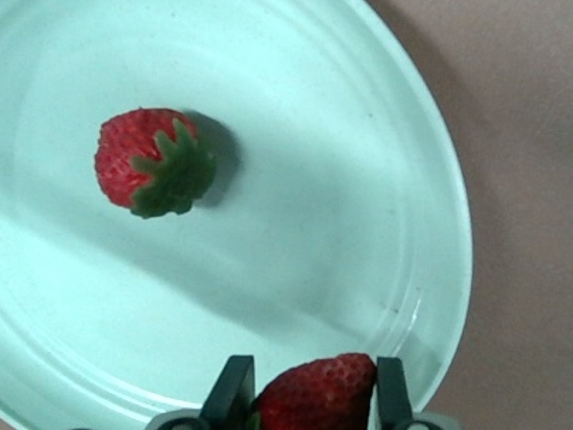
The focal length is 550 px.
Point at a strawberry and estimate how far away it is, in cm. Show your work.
Position in the image: (314, 417)
Edges: (254, 408), (366, 426)
Apparent size = sqrt((366 - 254)**2 + (426 - 408)**2) = 113 px
Real size ~ 3.0 cm
Distance = focal length * real size / apparent size = 550 * 3.0 / 113 = 14.6 cm
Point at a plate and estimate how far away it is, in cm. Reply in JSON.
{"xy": [358, 124], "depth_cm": 15.4}
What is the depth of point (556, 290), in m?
0.169
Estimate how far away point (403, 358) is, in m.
0.170
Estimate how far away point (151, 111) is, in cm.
14.9
